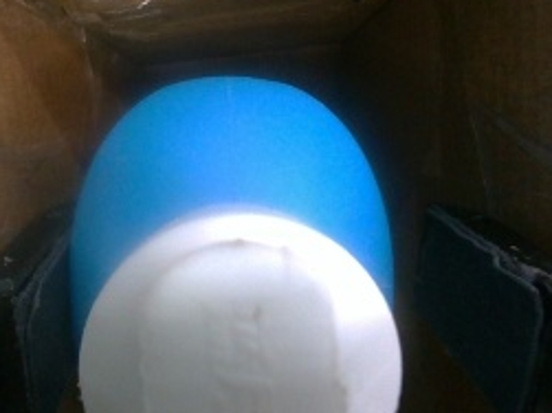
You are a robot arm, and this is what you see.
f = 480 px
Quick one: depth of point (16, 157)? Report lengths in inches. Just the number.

3.1

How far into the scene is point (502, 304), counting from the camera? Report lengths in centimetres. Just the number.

7.8

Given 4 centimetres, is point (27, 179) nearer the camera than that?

no

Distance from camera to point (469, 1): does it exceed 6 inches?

no

